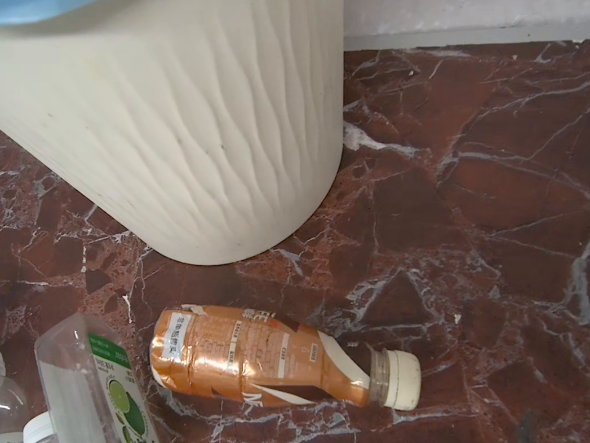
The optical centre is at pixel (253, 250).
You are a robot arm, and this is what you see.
<question>quick one: x, y, z of the brown-label bottle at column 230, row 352 from the camera in centimetres? axes x right, y down, z forward.</question>
<answer>(-0.8, 5.3, 23.2)</answer>
